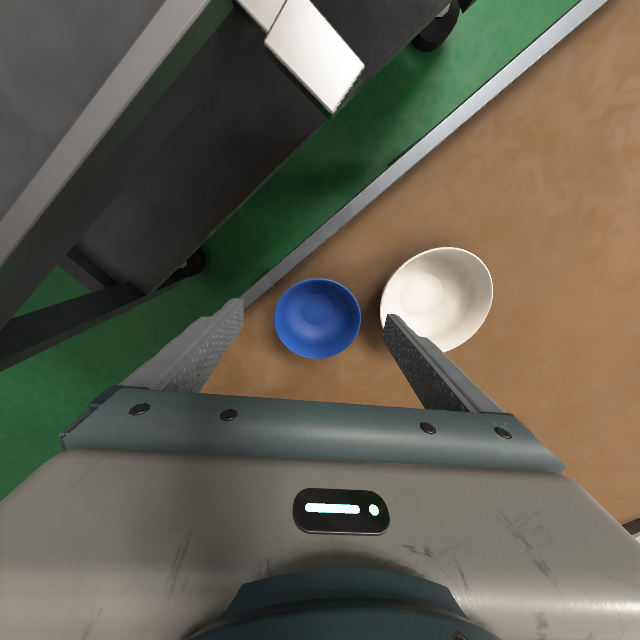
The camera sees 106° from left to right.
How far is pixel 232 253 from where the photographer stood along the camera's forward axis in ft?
3.473

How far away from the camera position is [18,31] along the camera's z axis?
0.521 ft

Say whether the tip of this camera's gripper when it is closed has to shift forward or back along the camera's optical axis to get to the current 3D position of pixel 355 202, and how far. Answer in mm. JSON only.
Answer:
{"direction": "forward", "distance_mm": 68}

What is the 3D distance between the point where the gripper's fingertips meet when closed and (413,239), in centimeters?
19.7

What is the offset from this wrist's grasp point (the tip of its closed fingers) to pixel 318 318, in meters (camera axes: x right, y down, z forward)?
(0.002, -0.002, 0.136)

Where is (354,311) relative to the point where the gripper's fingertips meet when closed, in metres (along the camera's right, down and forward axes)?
(0.048, -0.010, 0.101)

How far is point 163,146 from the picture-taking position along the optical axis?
0.594 meters

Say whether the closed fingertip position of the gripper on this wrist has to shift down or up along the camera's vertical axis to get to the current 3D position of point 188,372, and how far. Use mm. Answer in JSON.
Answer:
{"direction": "down", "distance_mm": 25}

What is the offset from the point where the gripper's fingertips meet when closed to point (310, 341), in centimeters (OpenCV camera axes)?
(-0.9, 3.1, 13.3)

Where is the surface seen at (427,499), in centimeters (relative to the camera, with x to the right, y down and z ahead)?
(2.3, 3.9, 5.2)

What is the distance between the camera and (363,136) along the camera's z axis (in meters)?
0.920

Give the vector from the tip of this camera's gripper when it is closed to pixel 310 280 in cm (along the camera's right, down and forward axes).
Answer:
(-0.7, -4.5, 7.1)

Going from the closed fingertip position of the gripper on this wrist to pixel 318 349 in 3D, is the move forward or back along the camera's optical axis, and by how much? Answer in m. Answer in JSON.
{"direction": "forward", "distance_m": 0.122}

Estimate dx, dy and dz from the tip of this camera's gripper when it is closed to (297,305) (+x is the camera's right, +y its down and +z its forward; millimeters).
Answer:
(-27, -20, 125)

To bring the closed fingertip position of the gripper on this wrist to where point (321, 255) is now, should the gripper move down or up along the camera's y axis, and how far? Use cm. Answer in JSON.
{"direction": "up", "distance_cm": 8.5}

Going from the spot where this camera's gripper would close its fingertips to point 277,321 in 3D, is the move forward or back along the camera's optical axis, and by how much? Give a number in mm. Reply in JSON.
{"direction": "forward", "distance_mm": 93}

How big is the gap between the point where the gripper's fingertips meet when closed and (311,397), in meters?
0.236

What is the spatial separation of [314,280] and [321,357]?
10.3 cm

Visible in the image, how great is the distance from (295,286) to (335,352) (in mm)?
102

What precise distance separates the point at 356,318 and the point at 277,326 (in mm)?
100
